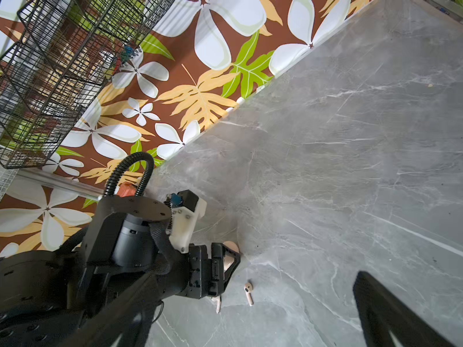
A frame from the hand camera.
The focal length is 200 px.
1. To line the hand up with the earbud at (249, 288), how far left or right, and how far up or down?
The offset is 8 mm left and 231 mm down.
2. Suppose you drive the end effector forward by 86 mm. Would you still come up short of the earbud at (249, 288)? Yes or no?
yes
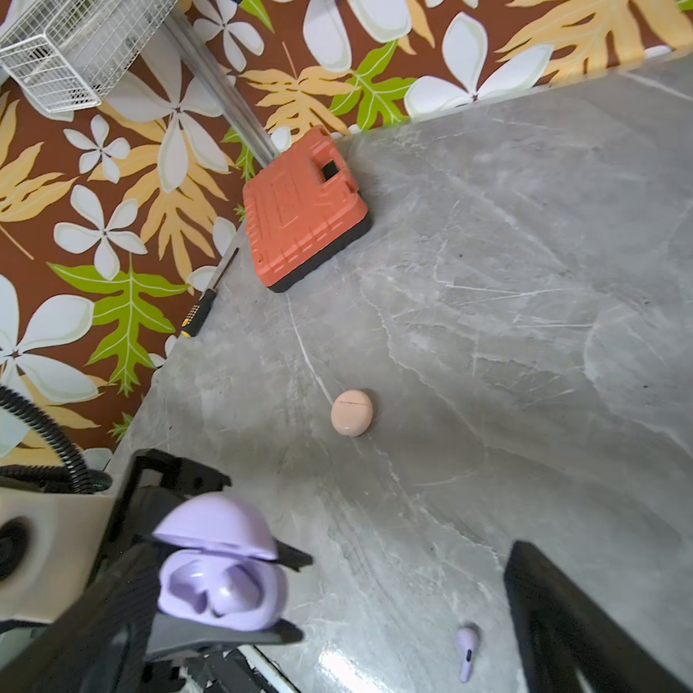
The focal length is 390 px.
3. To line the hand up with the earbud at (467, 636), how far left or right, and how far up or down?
The offset is 106 mm right and 224 mm down.
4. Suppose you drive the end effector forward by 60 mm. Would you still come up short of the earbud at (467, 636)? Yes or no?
yes
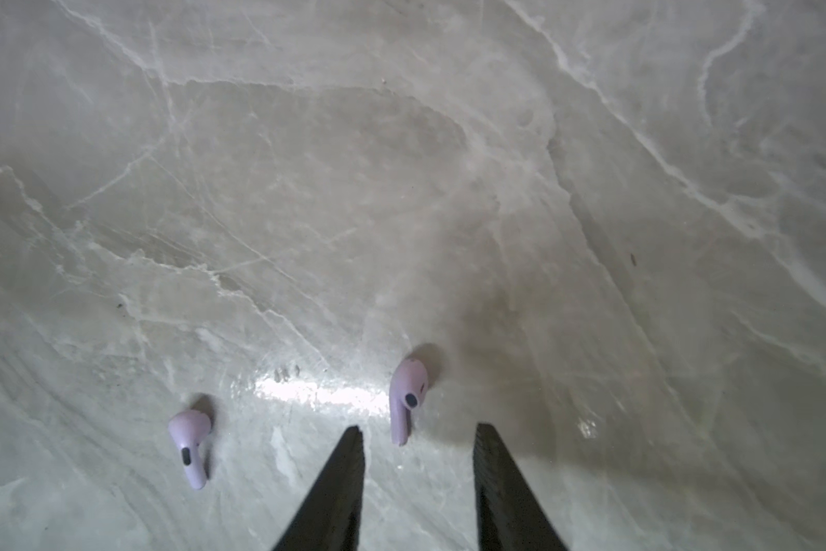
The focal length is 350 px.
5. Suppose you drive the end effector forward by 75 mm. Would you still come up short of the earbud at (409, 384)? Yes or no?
no
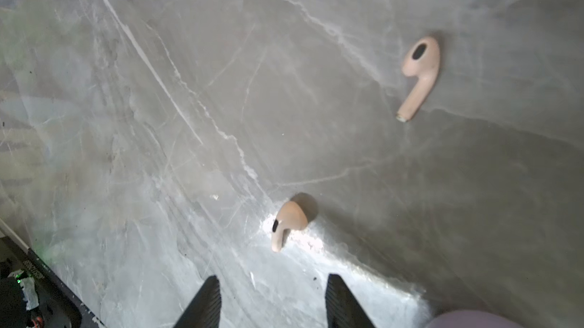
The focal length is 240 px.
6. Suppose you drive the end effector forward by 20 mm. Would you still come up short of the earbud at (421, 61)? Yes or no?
yes
